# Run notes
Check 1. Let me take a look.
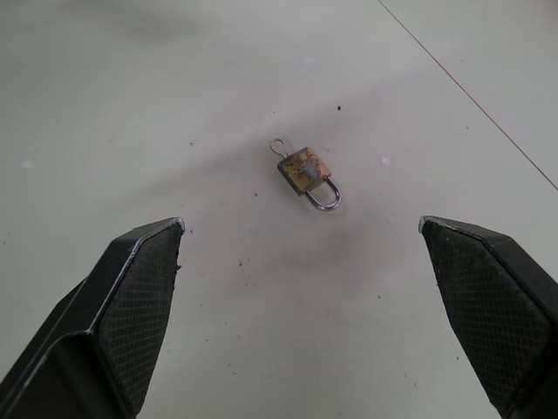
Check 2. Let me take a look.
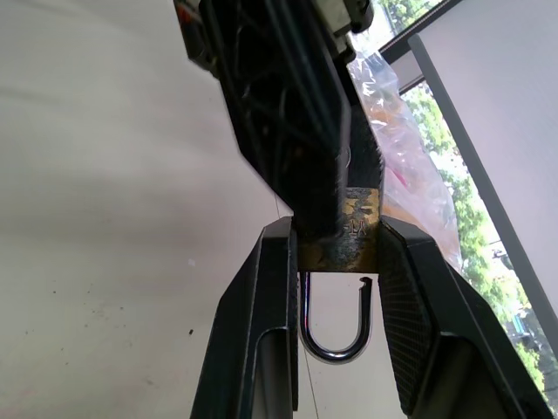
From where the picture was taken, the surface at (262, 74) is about 7.1 centimeters away.
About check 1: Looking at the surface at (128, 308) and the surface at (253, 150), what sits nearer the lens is the surface at (128, 308).
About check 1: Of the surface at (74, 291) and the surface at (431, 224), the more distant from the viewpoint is the surface at (431, 224).
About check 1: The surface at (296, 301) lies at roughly 16.4 centimeters from the camera.
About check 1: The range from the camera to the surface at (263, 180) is 20.3 centimeters.
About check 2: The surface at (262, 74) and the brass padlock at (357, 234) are 4.9 centimeters apart.
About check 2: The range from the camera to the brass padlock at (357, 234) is 9.4 centimeters.
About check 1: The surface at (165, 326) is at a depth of 8.7 centimeters.
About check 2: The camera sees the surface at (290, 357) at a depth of 6.3 centimeters.
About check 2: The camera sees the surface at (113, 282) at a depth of 19.6 centimeters.
